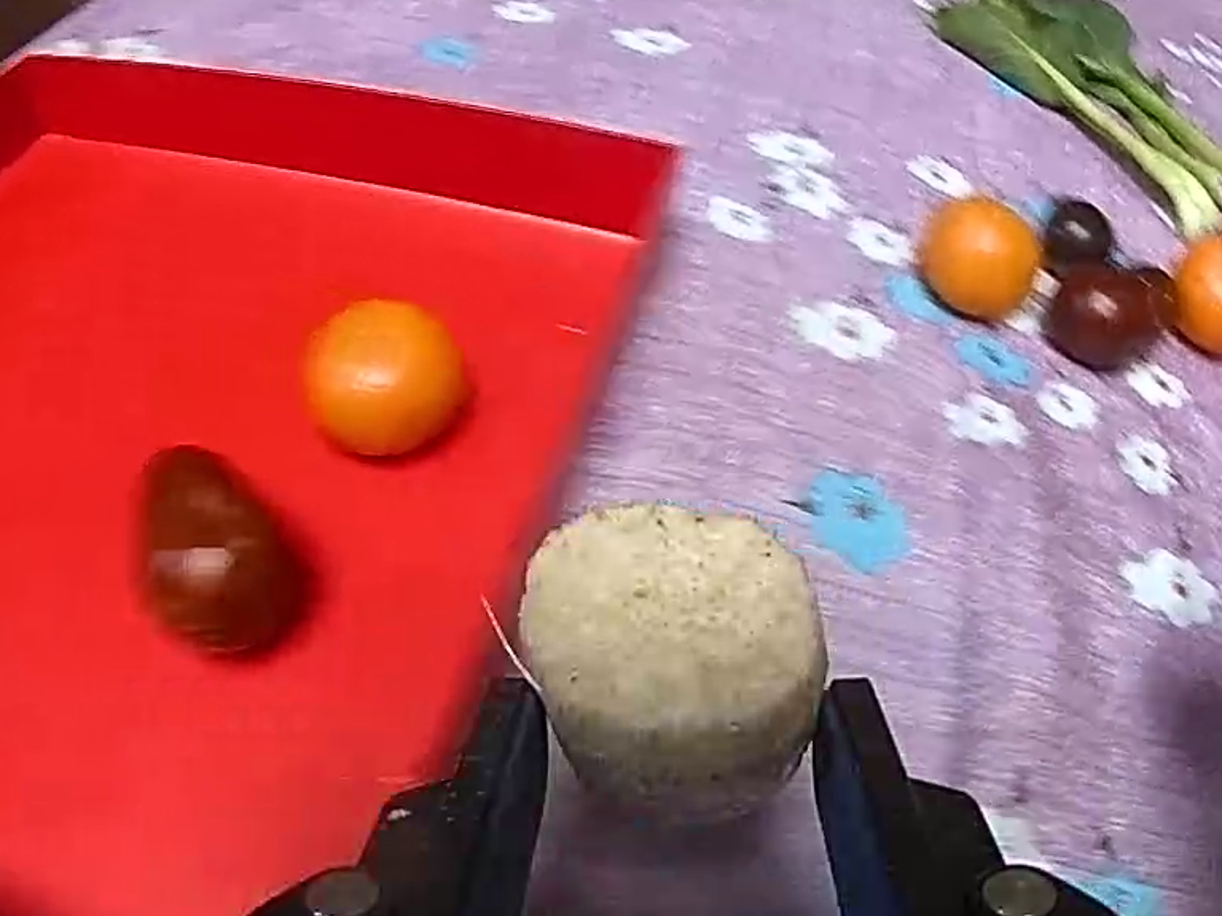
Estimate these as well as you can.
Q: In a mirrored copy of this image, which would be further left, the dark red date or the beige speckled chunk?
A: the beige speckled chunk
Q: A mislabeled point sits on the dark red date although it was supposed to mark the beige speckled chunk. Is the mistake an offset to the left or right?
A: left
Q: Compared with the dark red date, does the beige speckled chunk need the focus ring turned more toward minimum focus?
A: yes
Q: Sorting objects by depth in ascending order, with depth measured from the camera, which comes first, the dark red date or the beige speckled chunk?
A: the beige speckled chunk
